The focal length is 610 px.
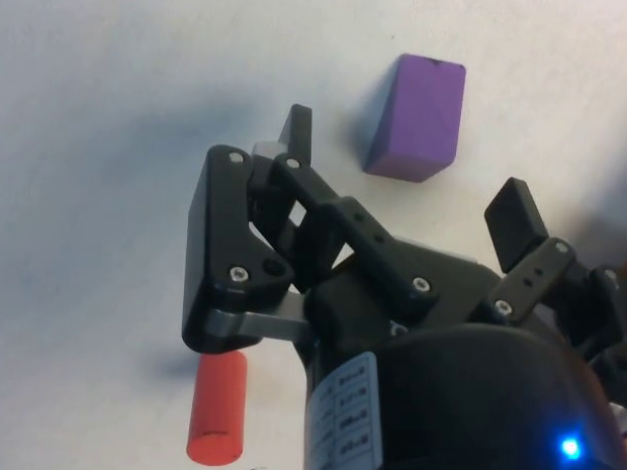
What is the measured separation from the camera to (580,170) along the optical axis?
29.5cm

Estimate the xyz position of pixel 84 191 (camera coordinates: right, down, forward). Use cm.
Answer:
(-10.8, -2.0, 29.2)

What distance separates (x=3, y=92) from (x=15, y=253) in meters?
0.09

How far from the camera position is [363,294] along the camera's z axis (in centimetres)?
14.8

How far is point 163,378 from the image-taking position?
37.8 cm

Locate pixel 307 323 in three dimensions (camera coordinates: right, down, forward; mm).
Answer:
(-1, 22, 148)

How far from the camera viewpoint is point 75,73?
257 mm

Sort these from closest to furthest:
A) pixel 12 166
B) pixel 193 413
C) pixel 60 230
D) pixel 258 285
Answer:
pixel 258 285, pixel 12 166, pixel 60 230, pixel 193 413

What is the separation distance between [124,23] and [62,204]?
0.10 meters

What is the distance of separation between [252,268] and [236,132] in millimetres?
142

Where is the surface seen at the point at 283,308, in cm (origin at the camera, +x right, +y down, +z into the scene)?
(-0.7, 1.8, 15.0)

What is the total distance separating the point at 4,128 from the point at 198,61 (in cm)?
9.2

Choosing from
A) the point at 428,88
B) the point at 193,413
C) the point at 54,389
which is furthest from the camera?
the point at 54,389

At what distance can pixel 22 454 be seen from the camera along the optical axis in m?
0.42

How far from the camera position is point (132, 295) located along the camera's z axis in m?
0.33

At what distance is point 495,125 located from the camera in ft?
0.92

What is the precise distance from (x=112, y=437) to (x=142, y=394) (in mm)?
51

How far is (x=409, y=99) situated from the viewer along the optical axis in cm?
25.5

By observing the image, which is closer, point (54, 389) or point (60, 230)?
point (60, 230)

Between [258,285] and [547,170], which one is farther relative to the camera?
[547,170]

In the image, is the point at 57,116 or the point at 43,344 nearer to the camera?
the point at 57,116

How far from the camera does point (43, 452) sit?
1.377 feet
